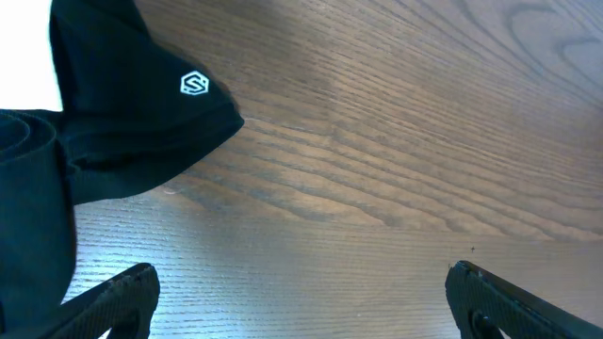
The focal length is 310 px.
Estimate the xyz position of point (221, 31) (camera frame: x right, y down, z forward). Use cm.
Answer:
(-5.8, -9.8, 21.5)

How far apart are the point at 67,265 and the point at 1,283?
0.03 m

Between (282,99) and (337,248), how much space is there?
0.13m

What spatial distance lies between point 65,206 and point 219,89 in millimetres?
114

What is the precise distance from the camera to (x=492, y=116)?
340 mm

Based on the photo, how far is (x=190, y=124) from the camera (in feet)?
0.65

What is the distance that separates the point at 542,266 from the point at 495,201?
0.14 m

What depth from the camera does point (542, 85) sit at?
1.238 ft

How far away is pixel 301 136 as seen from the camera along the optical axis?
24.4 cm

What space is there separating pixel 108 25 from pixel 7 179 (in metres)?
0.10

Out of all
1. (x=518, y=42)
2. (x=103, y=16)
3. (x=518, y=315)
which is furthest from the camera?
(x=518, y=42)

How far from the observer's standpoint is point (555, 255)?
405 millimetres

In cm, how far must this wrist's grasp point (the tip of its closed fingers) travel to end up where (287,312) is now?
17.1

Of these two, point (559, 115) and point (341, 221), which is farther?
point (559, 115)

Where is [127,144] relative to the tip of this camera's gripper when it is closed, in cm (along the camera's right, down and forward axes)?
(-10.3, -4.9, 8.4)

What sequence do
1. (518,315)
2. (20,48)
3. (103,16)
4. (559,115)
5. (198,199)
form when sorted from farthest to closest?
(559,115), (198,199), (103,16), (20,48), (518,315)

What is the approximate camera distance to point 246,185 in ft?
0.75

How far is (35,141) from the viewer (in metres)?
0.16

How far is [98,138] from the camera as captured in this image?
171 millimetres

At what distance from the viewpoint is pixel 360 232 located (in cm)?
27.2

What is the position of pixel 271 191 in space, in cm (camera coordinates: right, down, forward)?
(-2.5, 1.7, 23.6)

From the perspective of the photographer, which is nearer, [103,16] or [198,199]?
[103,16]

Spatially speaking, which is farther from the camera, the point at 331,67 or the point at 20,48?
the point at 331,67

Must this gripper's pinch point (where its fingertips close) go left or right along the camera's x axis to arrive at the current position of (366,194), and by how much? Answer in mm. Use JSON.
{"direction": "right", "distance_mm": 57}

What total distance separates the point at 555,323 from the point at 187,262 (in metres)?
0.20

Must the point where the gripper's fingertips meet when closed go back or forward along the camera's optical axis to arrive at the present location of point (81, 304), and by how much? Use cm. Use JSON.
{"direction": "back", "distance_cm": 3.1}

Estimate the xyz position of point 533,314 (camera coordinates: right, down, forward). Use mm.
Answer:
(49, 31, 65)
